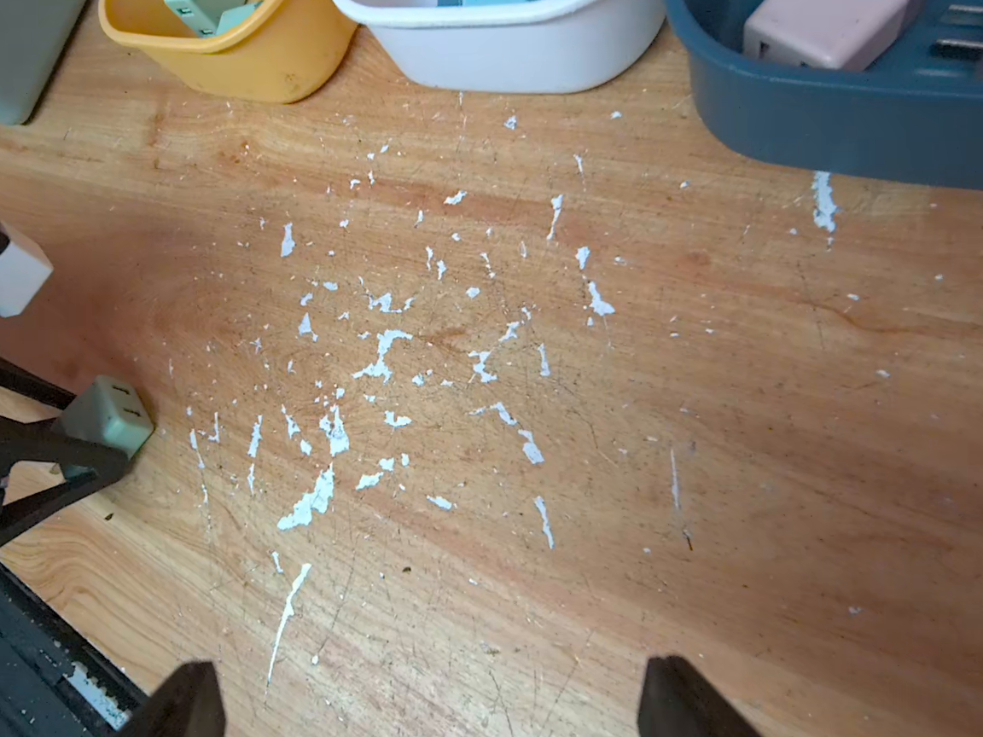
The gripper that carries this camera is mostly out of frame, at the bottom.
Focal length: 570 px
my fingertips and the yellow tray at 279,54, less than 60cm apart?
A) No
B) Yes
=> B
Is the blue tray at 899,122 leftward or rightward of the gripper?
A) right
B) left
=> A
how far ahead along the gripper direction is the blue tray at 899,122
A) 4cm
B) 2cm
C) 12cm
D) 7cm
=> C
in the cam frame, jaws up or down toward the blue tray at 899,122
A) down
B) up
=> B
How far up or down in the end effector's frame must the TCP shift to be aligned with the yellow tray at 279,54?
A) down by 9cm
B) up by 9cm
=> B
